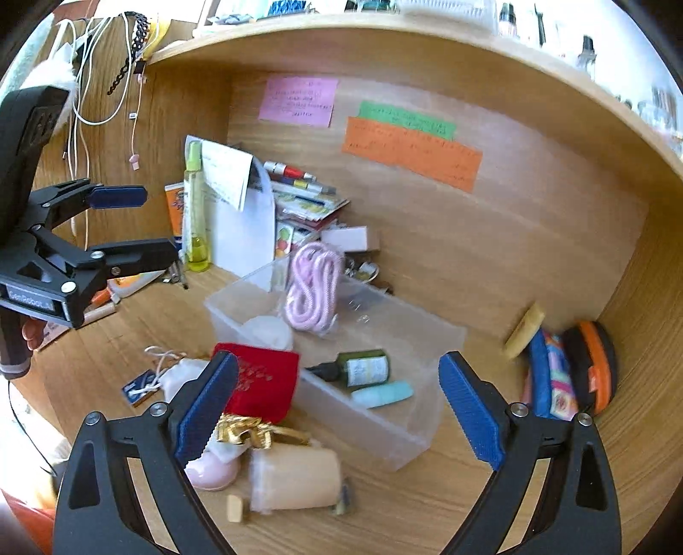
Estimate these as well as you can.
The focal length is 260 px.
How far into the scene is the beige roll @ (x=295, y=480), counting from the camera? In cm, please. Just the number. 14.4
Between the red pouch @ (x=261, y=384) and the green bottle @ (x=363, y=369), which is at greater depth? green bottle
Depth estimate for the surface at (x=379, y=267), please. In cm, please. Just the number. 44.3
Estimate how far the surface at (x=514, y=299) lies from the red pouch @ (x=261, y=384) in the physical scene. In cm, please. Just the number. 39.4
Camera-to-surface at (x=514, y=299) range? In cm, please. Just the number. 36.1
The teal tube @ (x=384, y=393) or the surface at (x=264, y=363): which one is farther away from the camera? teal tube @ (x=384, y=393)
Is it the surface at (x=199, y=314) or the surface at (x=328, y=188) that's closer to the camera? surface at (x=199, y=314)
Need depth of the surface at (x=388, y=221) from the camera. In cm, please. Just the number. 40.7
